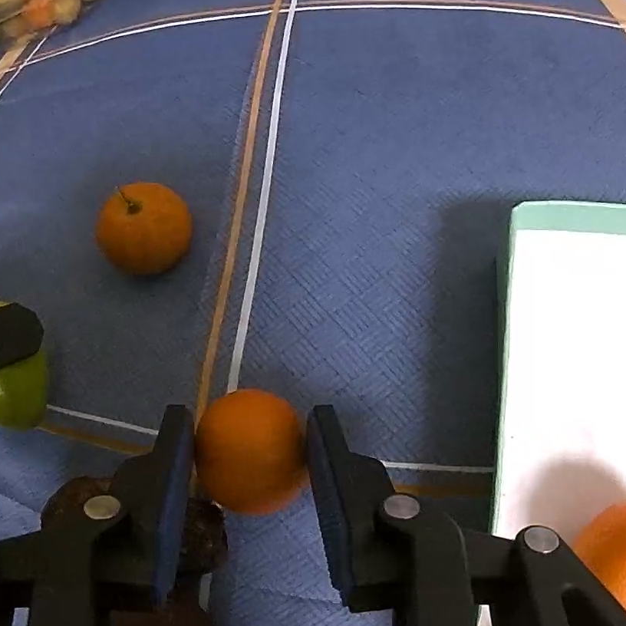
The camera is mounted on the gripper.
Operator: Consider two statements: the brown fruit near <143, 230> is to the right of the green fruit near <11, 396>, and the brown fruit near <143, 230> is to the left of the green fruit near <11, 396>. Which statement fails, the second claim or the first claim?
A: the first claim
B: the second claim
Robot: B: the second claim
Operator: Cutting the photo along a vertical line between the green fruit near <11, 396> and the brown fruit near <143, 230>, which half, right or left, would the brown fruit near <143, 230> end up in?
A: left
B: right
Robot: B: right
